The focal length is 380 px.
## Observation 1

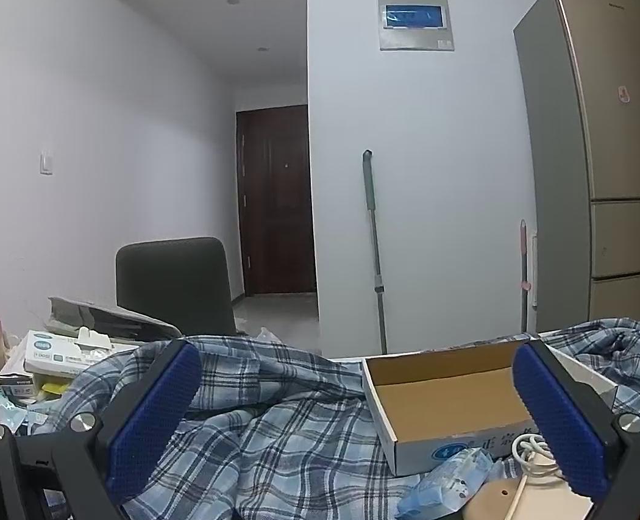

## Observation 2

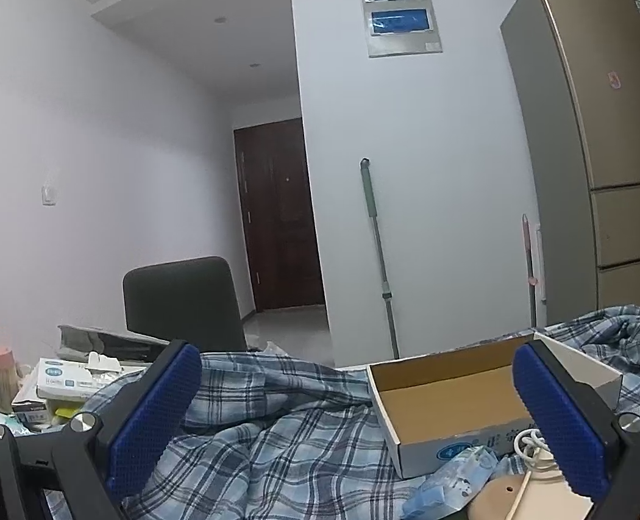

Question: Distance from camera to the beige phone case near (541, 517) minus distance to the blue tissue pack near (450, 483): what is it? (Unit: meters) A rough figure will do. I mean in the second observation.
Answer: -0.05 m

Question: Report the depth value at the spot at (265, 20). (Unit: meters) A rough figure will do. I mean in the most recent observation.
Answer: 2.27 m

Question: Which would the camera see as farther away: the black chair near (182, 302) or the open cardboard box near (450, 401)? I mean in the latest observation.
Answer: the black chair

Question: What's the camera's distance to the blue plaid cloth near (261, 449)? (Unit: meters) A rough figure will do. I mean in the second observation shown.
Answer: 0.35 m

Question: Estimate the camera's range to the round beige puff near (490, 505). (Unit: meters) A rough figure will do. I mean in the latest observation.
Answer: 0.19 m

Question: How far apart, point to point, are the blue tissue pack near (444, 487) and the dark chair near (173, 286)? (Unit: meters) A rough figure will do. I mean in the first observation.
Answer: 0.98 m

